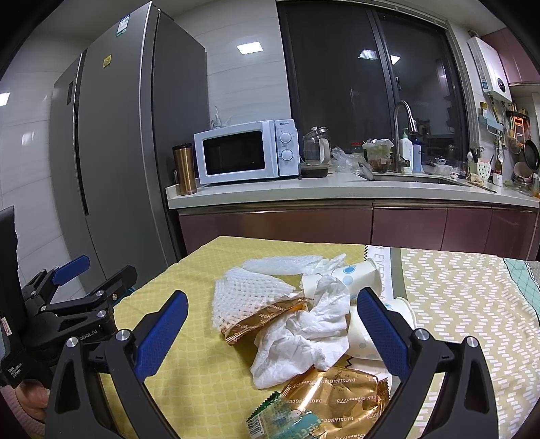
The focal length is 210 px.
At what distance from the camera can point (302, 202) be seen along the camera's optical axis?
2.339 feet

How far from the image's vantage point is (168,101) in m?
0.743

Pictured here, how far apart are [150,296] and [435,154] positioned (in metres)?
1.861

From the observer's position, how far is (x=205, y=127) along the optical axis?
112.0 cm

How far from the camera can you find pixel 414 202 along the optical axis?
63.5 centimetres

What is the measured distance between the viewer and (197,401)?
137 mm

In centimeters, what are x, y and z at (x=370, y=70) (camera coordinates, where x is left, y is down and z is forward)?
(-68.9, -105.6, 105.4)

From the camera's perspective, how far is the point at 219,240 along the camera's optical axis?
51.8 centimetres

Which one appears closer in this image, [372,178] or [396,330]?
[396,330]

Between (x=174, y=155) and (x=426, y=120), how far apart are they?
5.556ft

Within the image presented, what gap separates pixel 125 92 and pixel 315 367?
972mm

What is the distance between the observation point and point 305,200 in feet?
2.325

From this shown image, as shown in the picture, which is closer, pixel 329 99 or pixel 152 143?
pixel 152 143

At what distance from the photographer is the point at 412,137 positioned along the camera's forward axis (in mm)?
1054

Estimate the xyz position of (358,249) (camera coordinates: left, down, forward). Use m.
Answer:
(-0.179, 0.060, 0.392)

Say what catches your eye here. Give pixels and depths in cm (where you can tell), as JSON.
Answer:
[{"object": "crumpled white tissue", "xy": [303, 334], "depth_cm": 17.0}, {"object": "yellow tablecloth", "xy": [188, 372], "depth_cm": 17.2}, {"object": "green wrapper", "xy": [283, 420]}]

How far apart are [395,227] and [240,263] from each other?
1.927ft

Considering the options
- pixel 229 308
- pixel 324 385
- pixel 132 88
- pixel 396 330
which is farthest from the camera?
pixel 132 88
